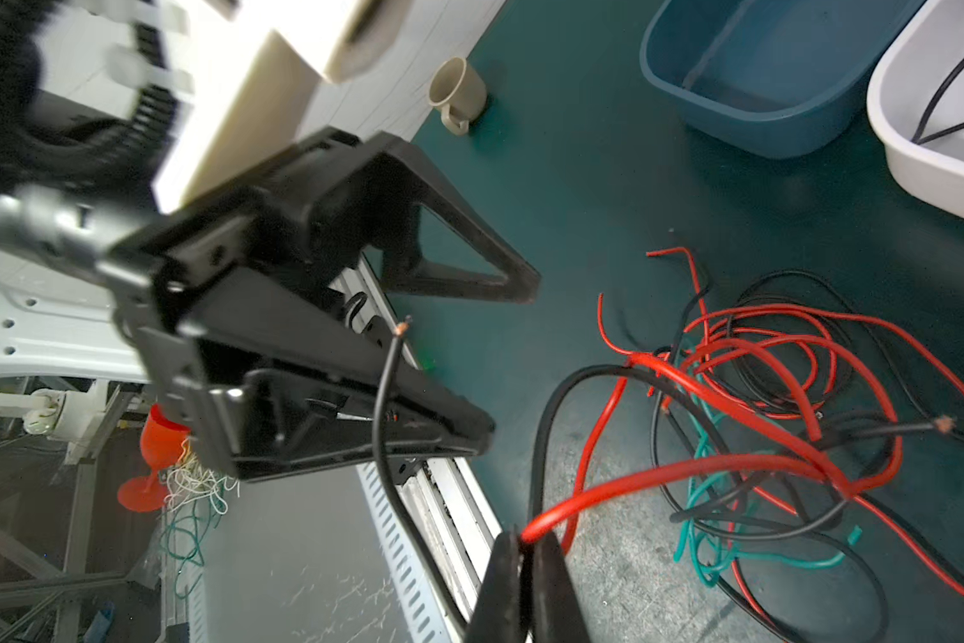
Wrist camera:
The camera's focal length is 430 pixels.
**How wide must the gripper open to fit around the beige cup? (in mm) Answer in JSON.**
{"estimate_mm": 64}

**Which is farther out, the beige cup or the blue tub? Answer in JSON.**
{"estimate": "beige cup"}

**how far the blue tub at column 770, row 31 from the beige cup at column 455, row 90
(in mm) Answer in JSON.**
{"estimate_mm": 326}

